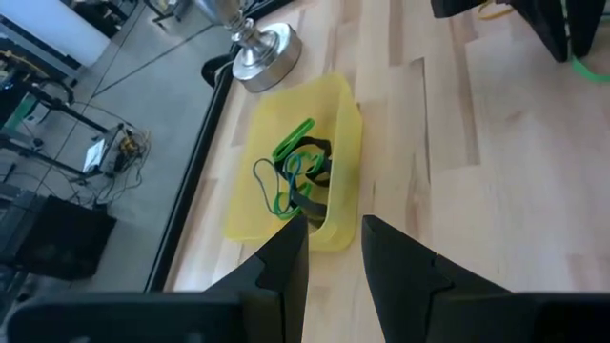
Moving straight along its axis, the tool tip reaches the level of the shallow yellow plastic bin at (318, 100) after 11.5 inches.
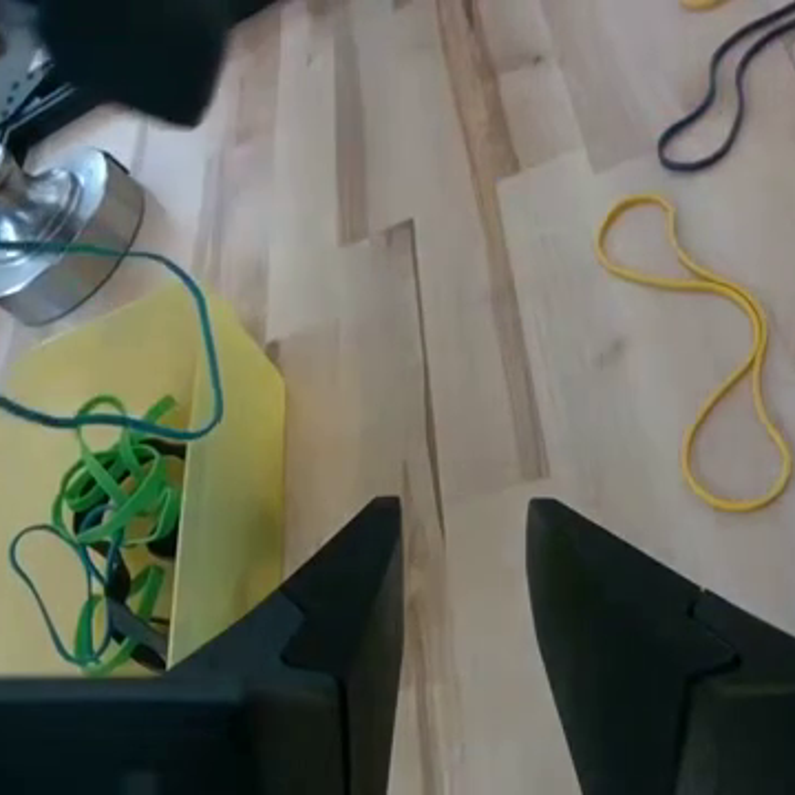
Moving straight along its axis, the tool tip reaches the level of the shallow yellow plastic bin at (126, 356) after 9.2 inches.
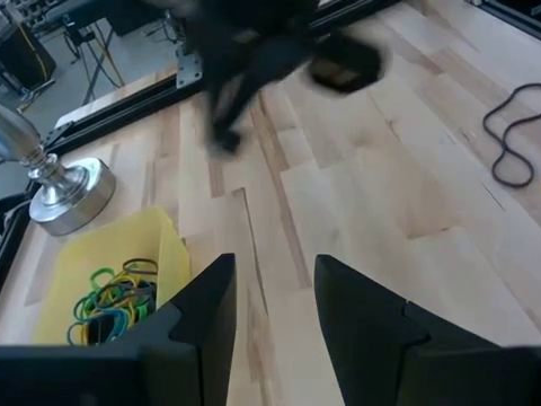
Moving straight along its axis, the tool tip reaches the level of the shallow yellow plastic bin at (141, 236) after 10.0 inches.
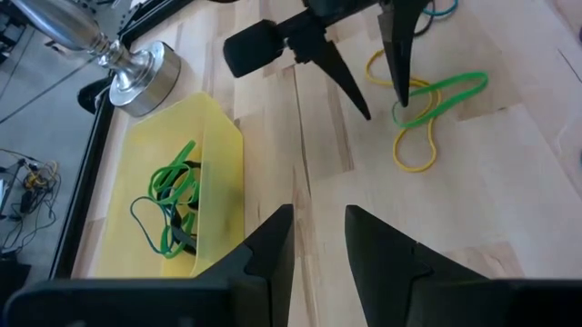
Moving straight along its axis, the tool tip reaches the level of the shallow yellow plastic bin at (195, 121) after 9.3 inches.
